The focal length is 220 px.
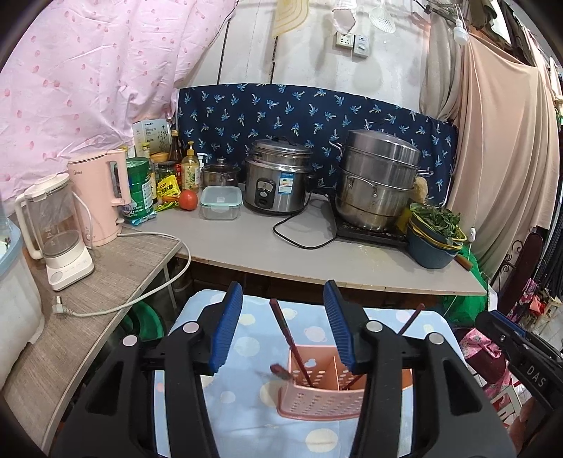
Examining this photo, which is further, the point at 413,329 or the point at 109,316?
the point at 413,329

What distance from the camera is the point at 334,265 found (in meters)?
0.58

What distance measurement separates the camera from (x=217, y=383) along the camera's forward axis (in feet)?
0.95

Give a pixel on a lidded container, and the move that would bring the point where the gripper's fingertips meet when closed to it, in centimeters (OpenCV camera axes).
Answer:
(221, 203), offset (-20.4, -12.0, 56.9)

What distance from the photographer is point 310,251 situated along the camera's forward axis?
0.63 meters

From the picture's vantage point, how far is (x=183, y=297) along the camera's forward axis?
736 mm

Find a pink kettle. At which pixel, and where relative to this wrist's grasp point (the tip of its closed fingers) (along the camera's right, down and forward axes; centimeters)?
(100,197), offset (-47.6, -11.5, 28.5)

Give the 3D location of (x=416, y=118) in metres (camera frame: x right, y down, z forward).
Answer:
(0.655, -0.534, 0.807)

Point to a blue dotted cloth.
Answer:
(246, 416)

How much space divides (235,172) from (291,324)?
0.71 metres

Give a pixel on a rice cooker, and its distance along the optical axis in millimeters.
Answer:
(276, 178), 732 millimeters

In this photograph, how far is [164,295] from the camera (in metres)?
0.60

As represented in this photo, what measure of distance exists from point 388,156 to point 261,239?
469 millimetres

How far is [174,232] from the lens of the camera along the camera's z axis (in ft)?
2.04

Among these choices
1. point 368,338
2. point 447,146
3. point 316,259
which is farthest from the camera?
point 447,146

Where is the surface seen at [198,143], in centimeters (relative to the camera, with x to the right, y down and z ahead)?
(-44.0, -44.5, 101.3)

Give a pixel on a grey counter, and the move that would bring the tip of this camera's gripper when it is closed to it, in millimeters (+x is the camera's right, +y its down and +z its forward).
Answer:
(352, 261), offset (209, 62, 487)

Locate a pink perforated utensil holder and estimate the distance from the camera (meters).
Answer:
(318, 393), 0.186 meters

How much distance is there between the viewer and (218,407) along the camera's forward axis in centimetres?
24.7

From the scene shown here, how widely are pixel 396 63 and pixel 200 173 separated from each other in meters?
1.18

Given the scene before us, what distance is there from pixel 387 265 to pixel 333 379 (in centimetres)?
47.7

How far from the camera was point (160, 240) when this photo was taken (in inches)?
20.64

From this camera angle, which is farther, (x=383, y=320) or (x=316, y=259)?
(x=316, y=259)
